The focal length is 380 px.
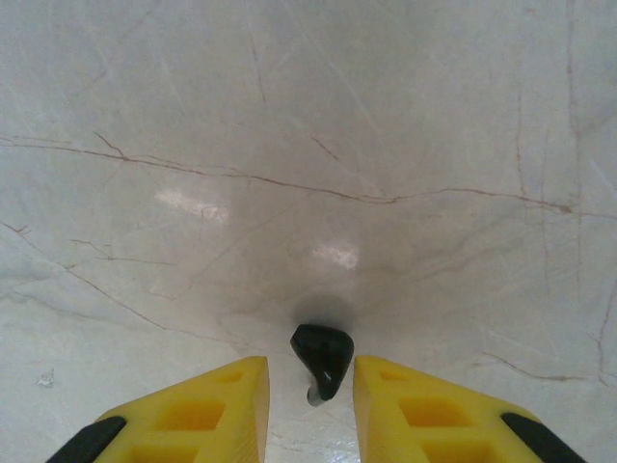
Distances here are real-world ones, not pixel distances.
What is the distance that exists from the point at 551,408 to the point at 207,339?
0.10 meters

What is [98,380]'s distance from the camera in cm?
12.5

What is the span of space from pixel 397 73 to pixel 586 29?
1.24 inches

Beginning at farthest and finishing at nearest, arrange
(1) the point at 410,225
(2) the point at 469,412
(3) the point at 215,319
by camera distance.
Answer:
(3) the point at 215,319 → (1) the point at 410,225 → (2) the point at 469,412

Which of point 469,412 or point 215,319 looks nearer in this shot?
point 469,412

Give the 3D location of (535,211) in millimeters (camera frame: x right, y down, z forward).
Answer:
(50, -5, 81)

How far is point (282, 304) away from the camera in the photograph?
100 millimetres

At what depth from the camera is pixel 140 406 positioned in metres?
0.07

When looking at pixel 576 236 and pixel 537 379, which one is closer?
pixel 576 236

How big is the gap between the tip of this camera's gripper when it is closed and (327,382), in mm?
5

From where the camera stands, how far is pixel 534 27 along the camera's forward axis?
6.4 centimetres

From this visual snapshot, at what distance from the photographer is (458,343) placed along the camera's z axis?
102 millimetres

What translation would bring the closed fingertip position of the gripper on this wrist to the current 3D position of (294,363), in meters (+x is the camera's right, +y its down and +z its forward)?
(-0.004, 0.003, 0.018)

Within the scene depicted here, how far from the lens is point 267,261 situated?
0.09 m

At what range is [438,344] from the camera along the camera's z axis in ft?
0.34

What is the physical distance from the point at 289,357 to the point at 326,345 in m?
0.02

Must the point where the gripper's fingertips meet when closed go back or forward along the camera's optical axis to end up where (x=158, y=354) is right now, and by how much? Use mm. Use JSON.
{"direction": "forward", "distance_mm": 22}

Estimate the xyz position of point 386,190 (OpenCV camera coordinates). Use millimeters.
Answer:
(18, -9, 82)

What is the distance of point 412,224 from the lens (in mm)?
85

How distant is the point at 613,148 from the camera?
73mm

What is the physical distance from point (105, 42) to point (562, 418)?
153 millimetres

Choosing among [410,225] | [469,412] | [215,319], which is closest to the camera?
[469,412]

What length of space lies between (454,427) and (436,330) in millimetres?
43

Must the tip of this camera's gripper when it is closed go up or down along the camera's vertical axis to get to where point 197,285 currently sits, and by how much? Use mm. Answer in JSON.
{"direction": "up", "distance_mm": 21}

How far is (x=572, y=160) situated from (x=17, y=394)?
0.590 feet

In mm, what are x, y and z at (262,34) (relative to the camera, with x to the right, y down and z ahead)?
(-8, -36, 69)

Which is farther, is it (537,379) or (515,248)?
(537,379)
